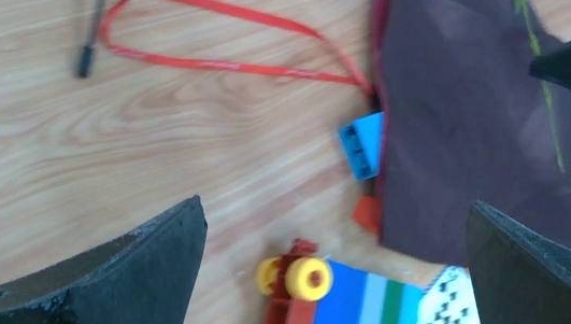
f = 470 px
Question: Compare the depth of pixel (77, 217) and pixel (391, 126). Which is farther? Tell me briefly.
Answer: Between pixel (77, 217) and pixel (391, 126), the more distant from the lens is pixel (391, 126).

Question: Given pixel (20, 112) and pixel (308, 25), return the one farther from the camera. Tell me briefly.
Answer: Between pixel (20, 112) and pixel (308, 25), the object deeper in the scene is pixel (308, 25).

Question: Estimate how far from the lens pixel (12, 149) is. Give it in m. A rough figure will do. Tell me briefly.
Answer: The distance from the camera to pixel (12, 149) is 0.31 m.

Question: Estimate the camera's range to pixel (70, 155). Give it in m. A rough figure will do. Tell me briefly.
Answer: Pixel (70, 155) has a depth from the camera of 0.32 m.

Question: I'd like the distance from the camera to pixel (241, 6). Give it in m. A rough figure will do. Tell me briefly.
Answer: The estimated depth of pixel (241, 6) from the camera is 0.39 m.

